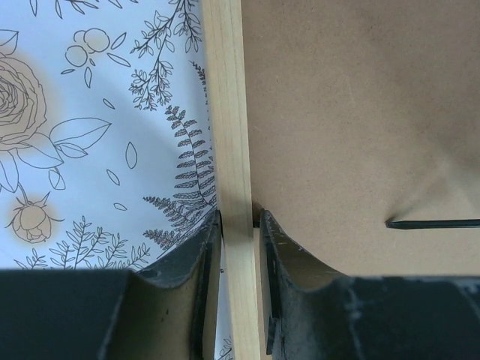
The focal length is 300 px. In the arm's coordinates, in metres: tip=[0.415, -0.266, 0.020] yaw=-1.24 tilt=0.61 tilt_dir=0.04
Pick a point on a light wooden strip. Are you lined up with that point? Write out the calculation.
Light wooden strip: at (222, 14)
Going straight down, the gripper lands at: (240, 219)
Error right in the picture ≈ -0.007 m
Error up in the picture ≈ 0.092 m
Picture right, in the arm's axes = (cos(yaw), sin(yaw)) = (cos(-1.24), sin(-1.24)) = (0.325, -0.946)
Picture up, in the arm's axes = (-sin(yaw), cos(yaw)) = (0.946, 0.325)
Move = error right · picture right + error up · picture up = -0.007 · (0.325, -0.946) + 0.092 · (0.946, 0.325) = (0.085, 0.037) m
Target = tip + move = (0.415, -0.266) + (0.085, 0.037) = (0.500, -0.229) m
Distance to move = √(0.085² + 0.037²) = 0.093 m
Lined up (within 0.02 m)? 0.093 ≥ 0.02, so no
